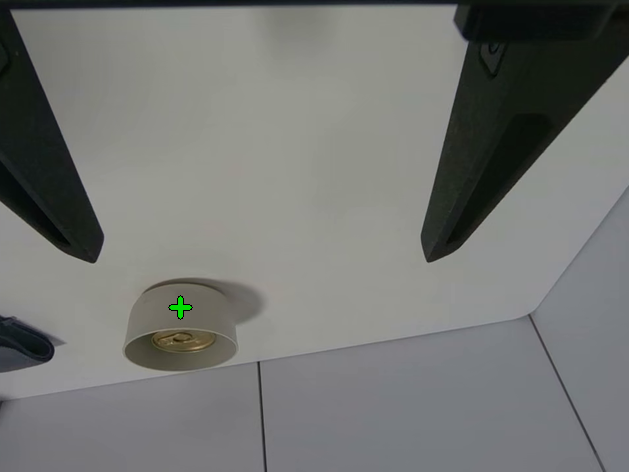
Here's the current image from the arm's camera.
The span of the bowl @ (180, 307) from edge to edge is ten centimetres.
